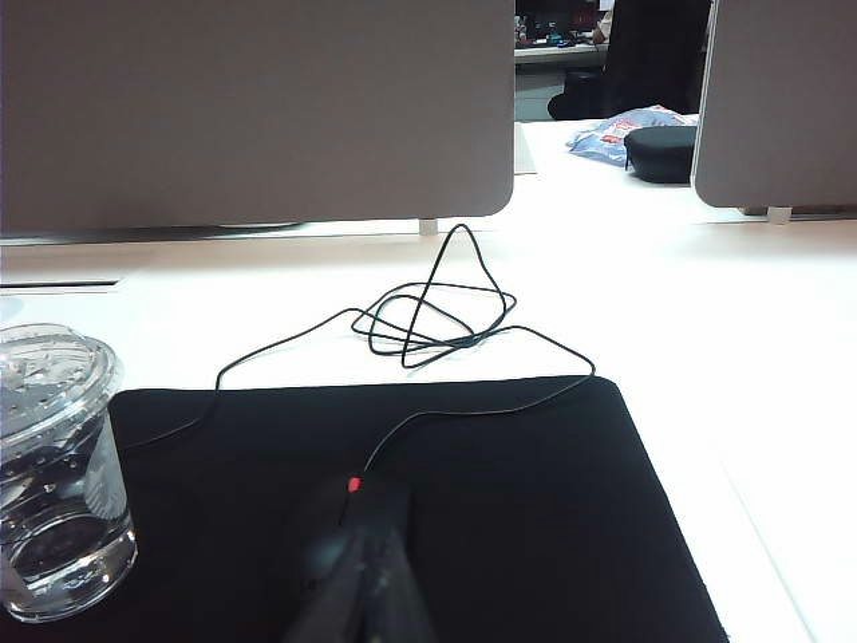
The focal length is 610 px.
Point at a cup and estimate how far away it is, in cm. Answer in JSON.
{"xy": [67, 529], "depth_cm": 26.1}
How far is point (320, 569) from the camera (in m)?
0.26
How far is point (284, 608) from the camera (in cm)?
25.9
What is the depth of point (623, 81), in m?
3.11
